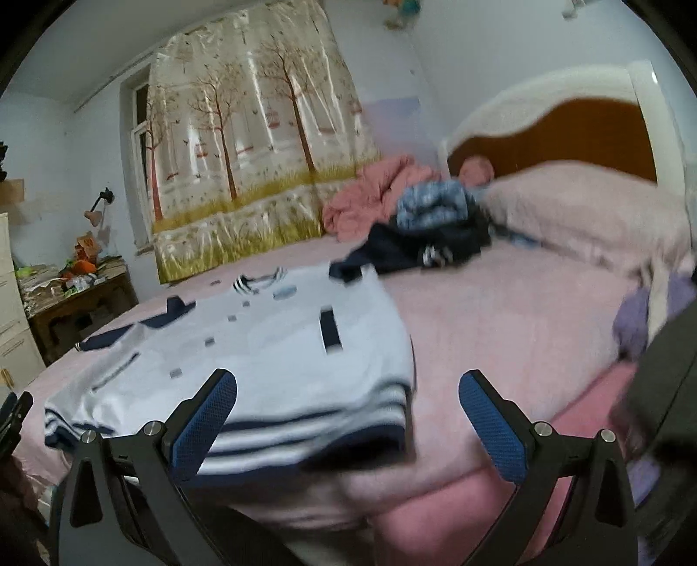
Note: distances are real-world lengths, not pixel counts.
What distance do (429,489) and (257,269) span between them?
1.072 m

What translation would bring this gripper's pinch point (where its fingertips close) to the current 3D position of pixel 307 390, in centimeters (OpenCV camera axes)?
(-3.9, 5.3, 10.7)

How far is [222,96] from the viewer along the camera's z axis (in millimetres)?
1313

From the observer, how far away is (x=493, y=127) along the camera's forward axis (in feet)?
3.184

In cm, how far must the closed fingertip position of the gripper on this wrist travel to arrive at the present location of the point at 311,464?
9.6

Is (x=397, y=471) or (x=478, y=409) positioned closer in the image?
(x=478, y=409)

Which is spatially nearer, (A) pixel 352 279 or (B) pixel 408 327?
(B) pixel 408 327

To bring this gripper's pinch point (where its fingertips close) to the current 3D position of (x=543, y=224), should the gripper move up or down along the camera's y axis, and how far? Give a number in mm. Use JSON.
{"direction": "up", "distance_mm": 177}

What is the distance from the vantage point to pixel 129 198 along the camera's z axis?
149.9cm

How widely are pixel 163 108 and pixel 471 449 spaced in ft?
7.337

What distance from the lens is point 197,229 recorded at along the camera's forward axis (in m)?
1.515

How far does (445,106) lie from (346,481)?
1893mm

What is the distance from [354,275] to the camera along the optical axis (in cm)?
56.9

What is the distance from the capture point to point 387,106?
57.48 inches

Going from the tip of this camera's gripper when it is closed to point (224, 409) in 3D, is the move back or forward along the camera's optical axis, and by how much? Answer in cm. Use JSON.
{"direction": "back", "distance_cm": 3.5}

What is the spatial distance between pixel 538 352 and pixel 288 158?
1.616m

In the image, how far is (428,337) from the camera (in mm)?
278

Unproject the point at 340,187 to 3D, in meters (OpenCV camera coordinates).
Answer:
(-0.053, -0.659, 1.576)

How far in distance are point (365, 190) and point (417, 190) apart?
696mm

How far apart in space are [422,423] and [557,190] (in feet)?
1.693

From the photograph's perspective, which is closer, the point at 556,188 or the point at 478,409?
the point at 478,409

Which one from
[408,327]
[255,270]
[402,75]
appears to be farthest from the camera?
[402,75]

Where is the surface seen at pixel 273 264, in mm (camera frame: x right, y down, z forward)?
(-314, -125, 1093)

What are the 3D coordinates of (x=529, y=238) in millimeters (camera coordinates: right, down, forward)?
(392, -121, 480)

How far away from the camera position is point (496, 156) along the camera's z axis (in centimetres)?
102.7

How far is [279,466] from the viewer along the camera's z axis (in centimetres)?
15.6

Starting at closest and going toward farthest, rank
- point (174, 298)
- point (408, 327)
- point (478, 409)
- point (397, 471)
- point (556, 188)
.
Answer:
point (478, 409) < point (397, 471) < point (408, 327) < point (556, 188) < point (174, 298)
